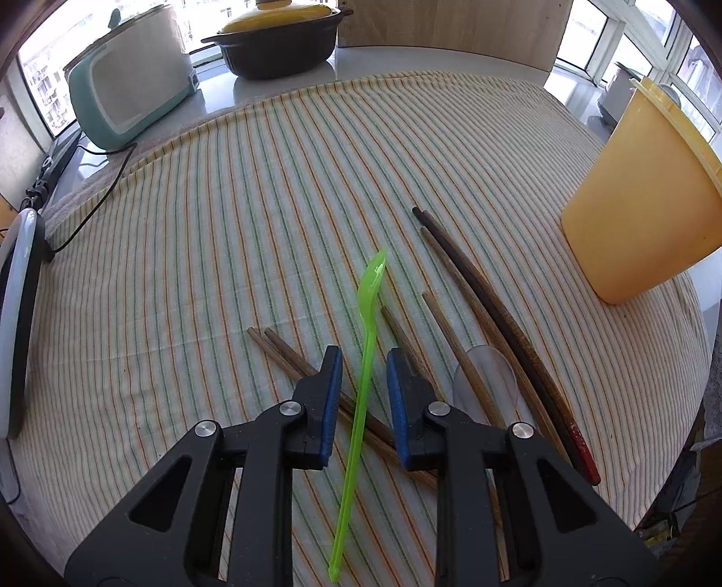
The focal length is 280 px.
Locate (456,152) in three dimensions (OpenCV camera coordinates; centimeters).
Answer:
(7.8, -10.9, 20.1)

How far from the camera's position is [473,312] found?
0.145 metres

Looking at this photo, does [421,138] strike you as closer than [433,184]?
No

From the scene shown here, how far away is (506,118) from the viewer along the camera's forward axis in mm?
240

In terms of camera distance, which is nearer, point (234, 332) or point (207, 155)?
point (234, 332)

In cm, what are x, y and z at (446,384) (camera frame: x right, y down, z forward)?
(4.2, 4.9, 12.8)

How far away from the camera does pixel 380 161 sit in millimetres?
190

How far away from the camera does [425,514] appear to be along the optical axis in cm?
9.9

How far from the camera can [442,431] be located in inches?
2.72

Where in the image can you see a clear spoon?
[485,373]

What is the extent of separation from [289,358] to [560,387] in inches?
6.11

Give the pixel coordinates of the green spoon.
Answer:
[361,375]

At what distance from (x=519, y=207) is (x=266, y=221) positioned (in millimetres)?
180

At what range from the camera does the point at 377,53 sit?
0.317 m

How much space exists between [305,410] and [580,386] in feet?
0.542

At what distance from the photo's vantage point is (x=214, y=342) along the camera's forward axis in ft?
0.428

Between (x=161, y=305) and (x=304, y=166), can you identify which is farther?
(x=304, y=166)

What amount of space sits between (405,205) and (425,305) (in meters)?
0.069

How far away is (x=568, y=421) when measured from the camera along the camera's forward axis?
0.370 ft

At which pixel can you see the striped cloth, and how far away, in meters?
[226,217], 0.163 meters
